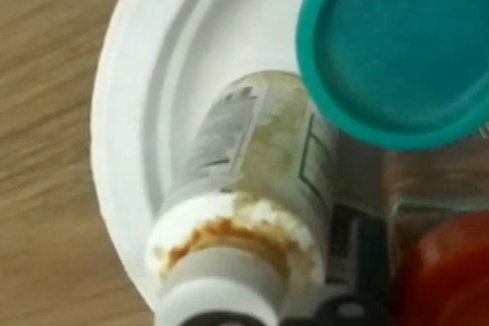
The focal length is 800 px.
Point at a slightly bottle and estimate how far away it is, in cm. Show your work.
Location: (236, 240)
Opposite edges: (165, 201), (329, 216)
Span in pixels = √((329 - 165)² + (216 - 201)²) = 165 px
Real span ≈ 3.8 cm
Depth = focal length × real span / span in pixels = 800 × 3.8 / 165 = 18.4 cm
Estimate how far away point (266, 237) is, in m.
0.17
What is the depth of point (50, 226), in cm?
27.2
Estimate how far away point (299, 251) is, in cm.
17.7
